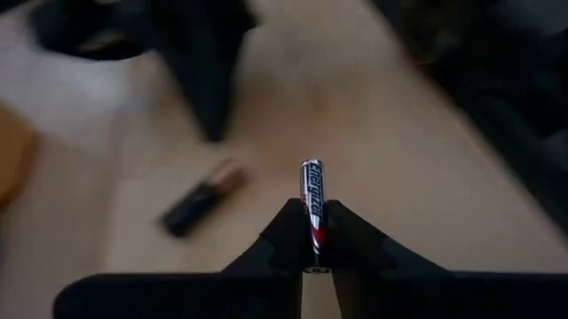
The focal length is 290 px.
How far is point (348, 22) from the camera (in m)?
0.206
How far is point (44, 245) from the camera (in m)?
0.168
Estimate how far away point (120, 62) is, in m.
0.261
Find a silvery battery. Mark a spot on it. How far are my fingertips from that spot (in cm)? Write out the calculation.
Where the fingertips would meet: at (312, 212), depth ~ 11.0 cm
Silvery battery: at (312, 165), depth ~ 10.8 cm
Forward = object depth - fingertip depth = 10.8 - 11.0 = -0.2 cm
Right of the fingertips ~ 0.0 cm
Down from the fingertips ~ -1.8 cm
Total distance = sqrt(forward**2 + right**2 + down**2) = sqrt((-0.2)**2 + 0.0**2 + (-1.8)**2) = 1.8 cm
